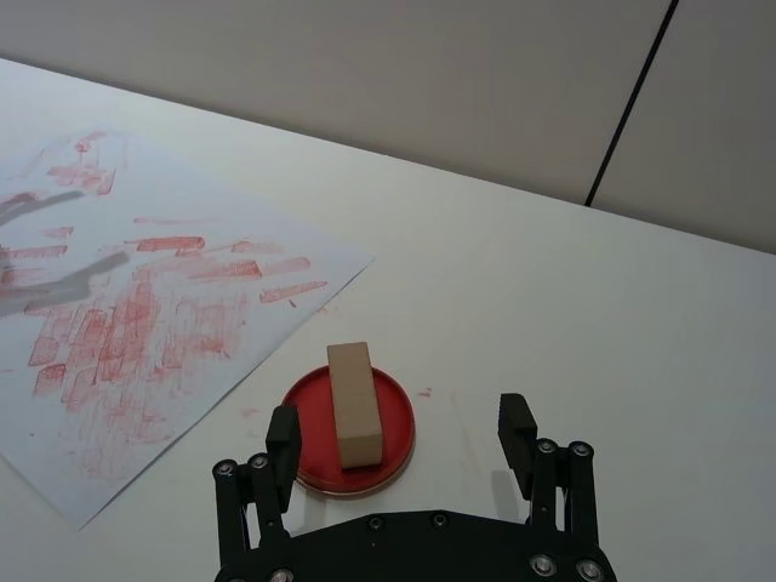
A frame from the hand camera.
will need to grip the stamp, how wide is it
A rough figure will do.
18 millimetres
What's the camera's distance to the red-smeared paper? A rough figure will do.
269 millimetres
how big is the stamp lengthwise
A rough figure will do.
55 millimetres
